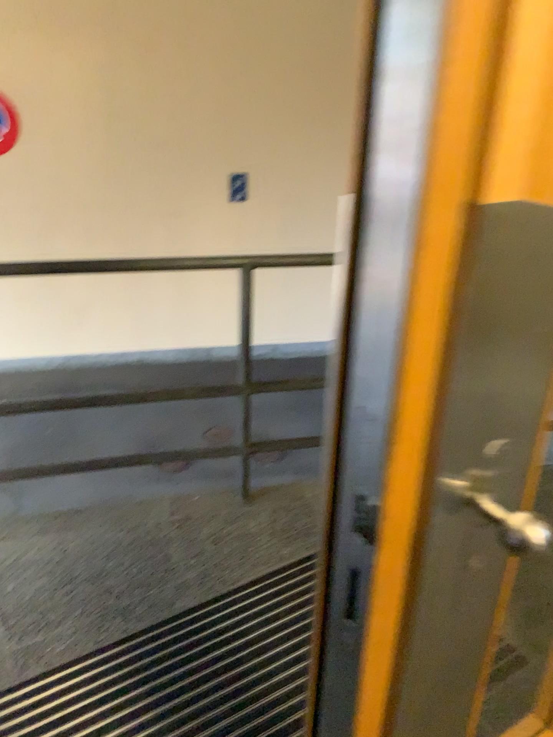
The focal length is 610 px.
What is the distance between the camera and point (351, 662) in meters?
0.68

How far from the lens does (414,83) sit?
1.42 ft

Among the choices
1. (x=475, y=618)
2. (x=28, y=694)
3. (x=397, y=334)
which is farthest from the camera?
(x=28, y=694)

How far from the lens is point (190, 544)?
206cm

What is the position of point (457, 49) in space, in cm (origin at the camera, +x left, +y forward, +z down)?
(-13, 43, -22)

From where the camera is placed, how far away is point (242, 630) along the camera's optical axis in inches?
68.3

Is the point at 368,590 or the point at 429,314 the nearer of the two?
the point at 429,314

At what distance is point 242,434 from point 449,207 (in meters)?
1.79

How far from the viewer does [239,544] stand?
207 centimetres

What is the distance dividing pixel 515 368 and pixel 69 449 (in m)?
4.01

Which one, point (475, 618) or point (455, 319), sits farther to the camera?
point (475, 618)

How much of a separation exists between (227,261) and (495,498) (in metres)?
1.43

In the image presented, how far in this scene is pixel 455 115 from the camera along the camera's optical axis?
1.46ft

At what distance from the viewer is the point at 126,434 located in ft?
14.1

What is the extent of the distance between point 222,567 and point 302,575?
264 mm

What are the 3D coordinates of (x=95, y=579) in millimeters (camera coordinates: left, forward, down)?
(563, 1905, 682)

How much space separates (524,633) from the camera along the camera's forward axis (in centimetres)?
177

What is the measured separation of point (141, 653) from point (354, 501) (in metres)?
1.33

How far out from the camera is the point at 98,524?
2.12 meters

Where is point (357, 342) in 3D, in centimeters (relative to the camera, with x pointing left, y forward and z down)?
(-7, 54, -2)

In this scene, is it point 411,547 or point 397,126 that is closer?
point 397,126

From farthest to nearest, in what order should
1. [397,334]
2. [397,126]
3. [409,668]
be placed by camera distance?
[409,668] > [397,334] > [397,126]

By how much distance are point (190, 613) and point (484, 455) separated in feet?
4.57
